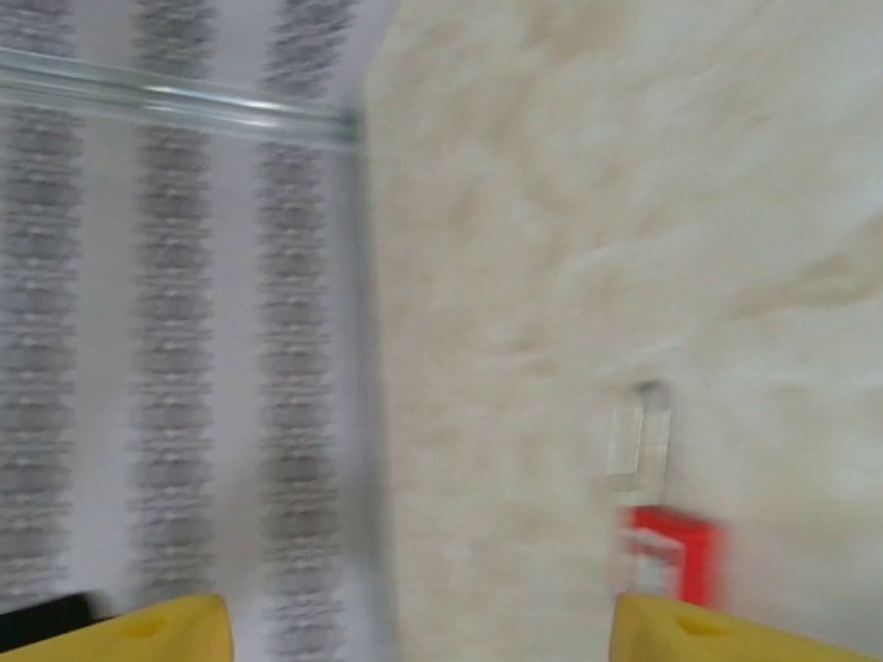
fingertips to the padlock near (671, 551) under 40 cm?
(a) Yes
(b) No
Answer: (a)
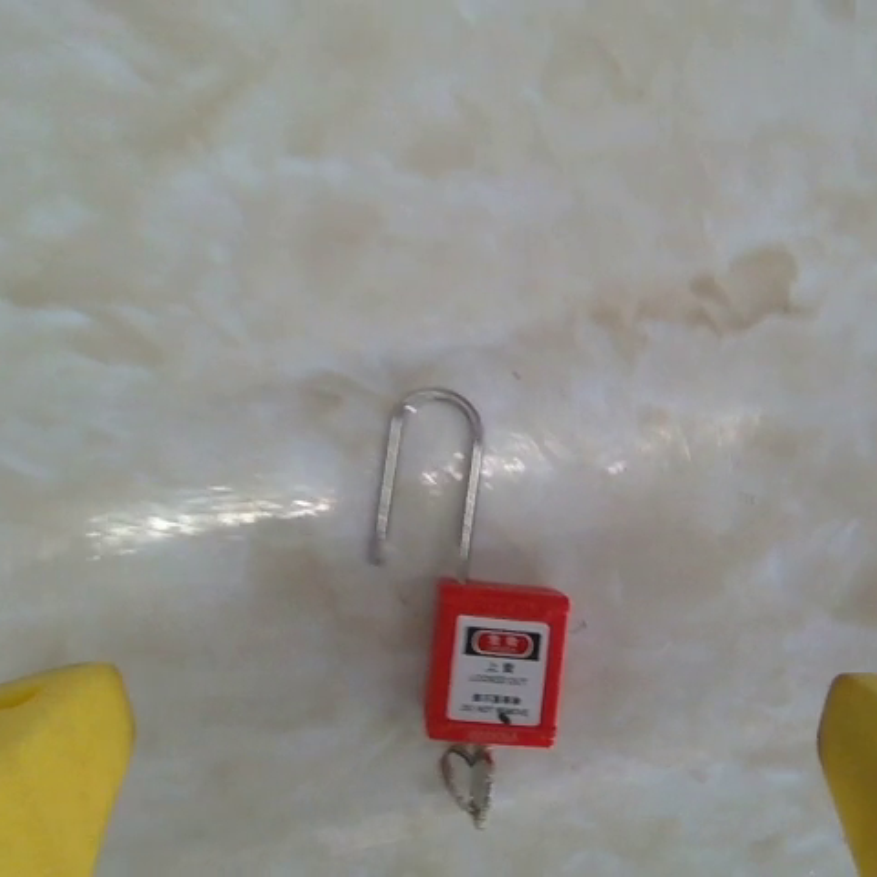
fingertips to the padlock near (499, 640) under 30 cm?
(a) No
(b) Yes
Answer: (b)
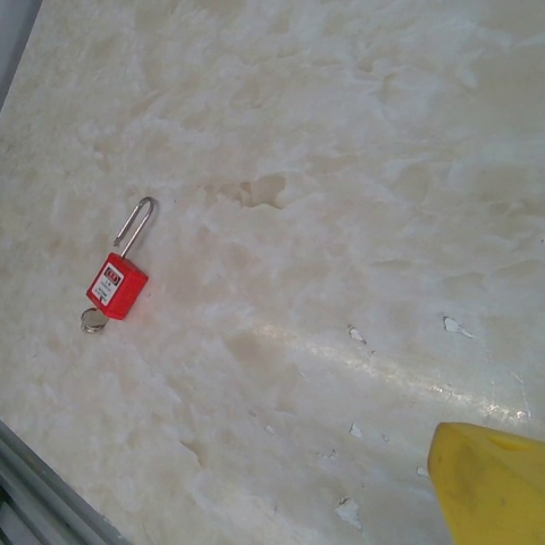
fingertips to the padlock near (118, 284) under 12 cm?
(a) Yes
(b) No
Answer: (b)
